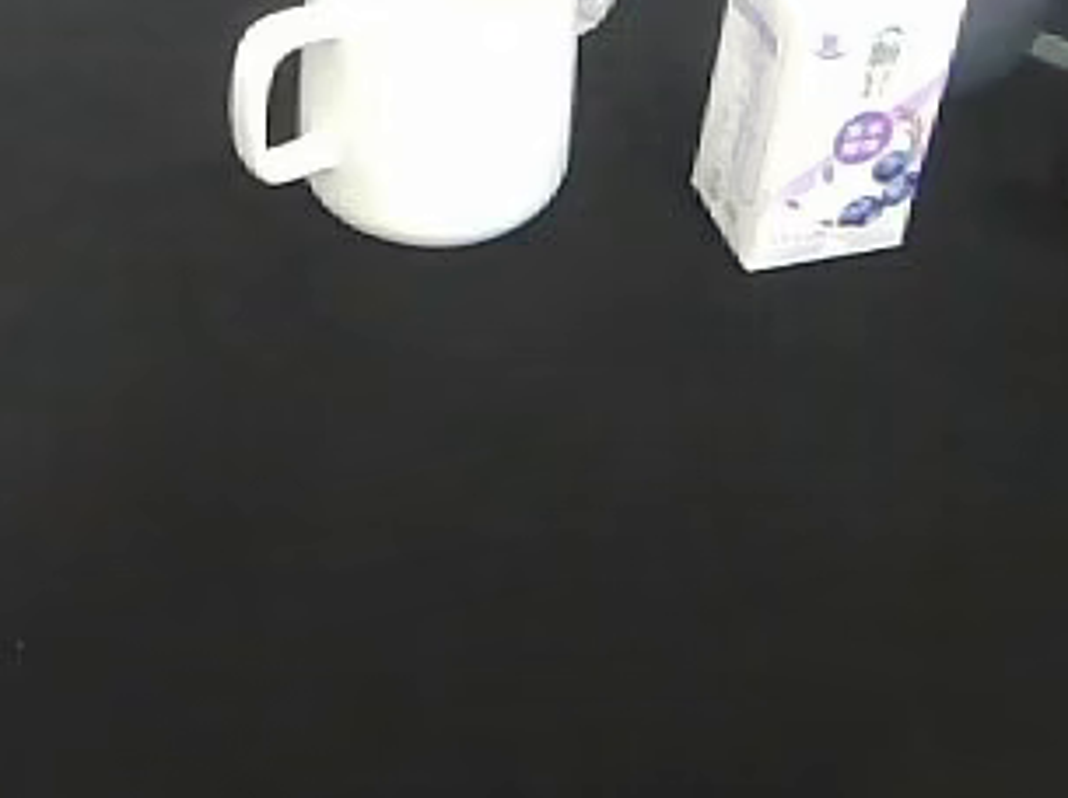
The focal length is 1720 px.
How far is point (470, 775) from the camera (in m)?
0.42
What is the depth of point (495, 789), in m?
0.41
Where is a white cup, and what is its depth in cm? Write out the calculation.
Pixel: (428, 36)
Opposite edges: (238, 43), (573, 70)
Span in the image = sqrt((573 - 238)**2 + (70 - 43)**2) = 336 px
Actual span ~ 10.4 cm
Distance = focal length * actual span / span in the image = 1720 * 10.4 / 336 = 53.2 cm
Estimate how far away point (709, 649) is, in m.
0.45
